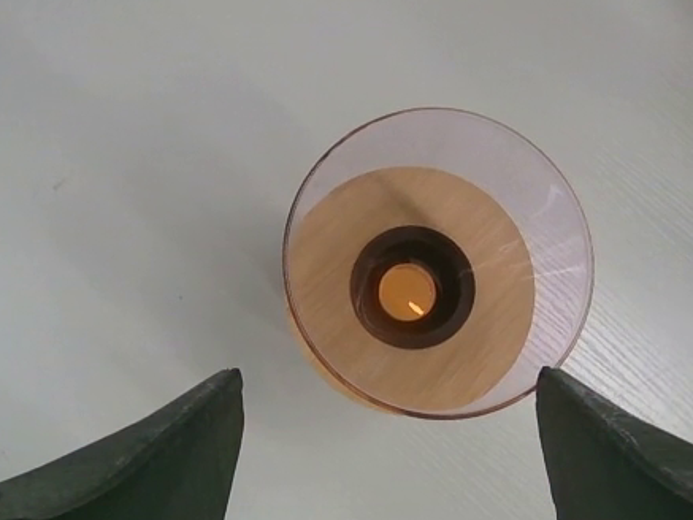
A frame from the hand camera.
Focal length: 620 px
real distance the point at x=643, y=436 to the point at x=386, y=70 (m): 0.407
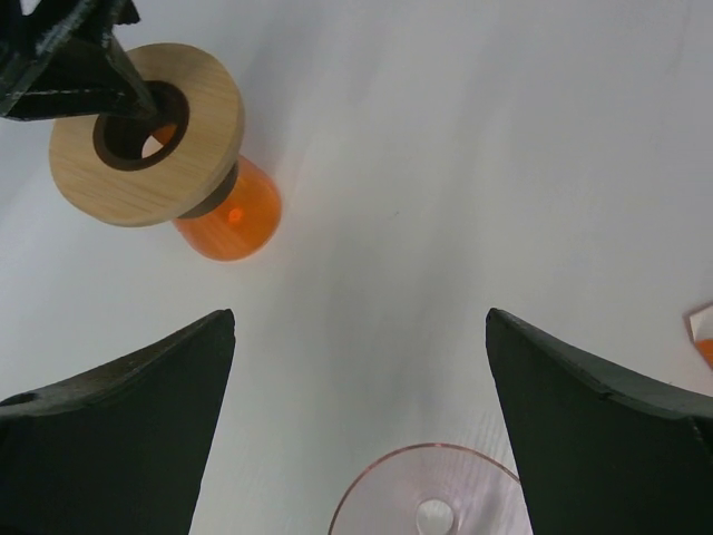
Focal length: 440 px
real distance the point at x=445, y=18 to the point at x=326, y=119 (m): 0.154
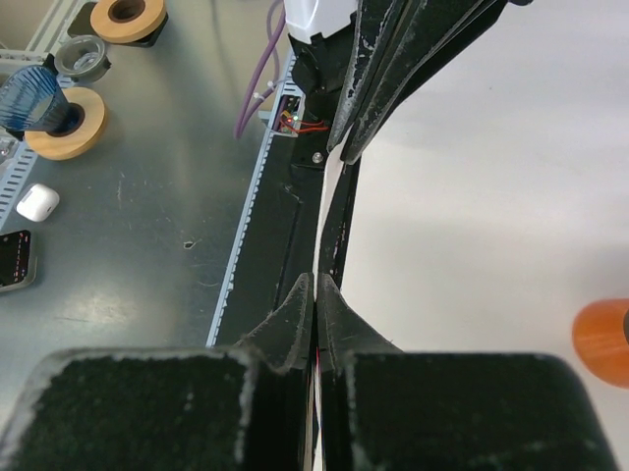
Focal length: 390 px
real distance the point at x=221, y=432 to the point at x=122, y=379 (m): 0.010
